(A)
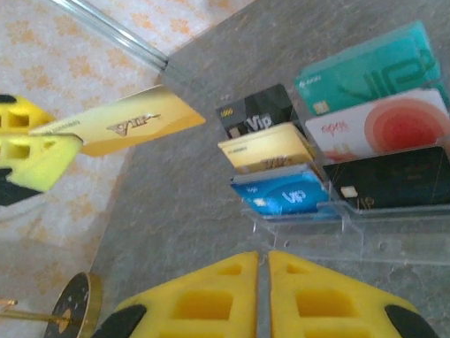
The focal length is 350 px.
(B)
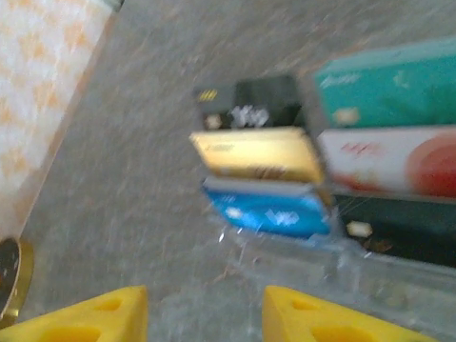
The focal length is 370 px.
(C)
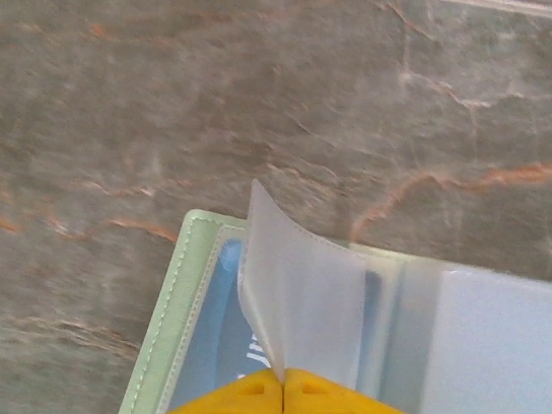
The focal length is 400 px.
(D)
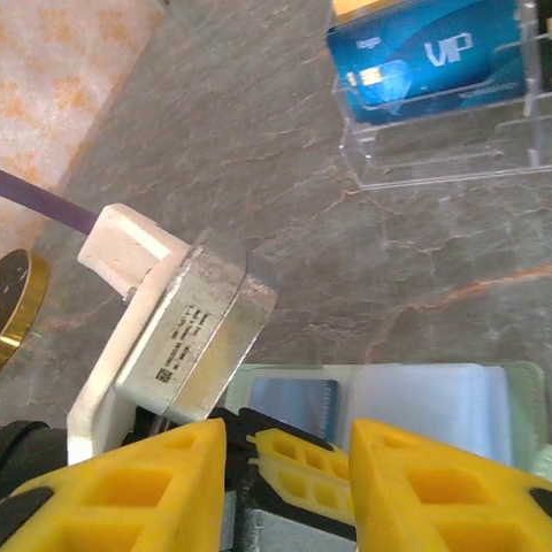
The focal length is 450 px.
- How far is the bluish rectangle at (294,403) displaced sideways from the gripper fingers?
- 0.3 cm right
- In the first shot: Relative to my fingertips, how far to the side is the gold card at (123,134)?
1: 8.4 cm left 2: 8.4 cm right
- 1: 8.4 cm left
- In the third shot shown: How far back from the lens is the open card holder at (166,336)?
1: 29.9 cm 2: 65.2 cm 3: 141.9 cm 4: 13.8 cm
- 4: 13.8 cm
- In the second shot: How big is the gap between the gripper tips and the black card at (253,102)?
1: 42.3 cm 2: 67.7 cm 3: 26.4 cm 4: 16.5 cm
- 4: 16.5 cm
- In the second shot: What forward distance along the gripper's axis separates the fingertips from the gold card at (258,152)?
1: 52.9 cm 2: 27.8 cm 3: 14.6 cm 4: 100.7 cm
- 3: 14.6 cm
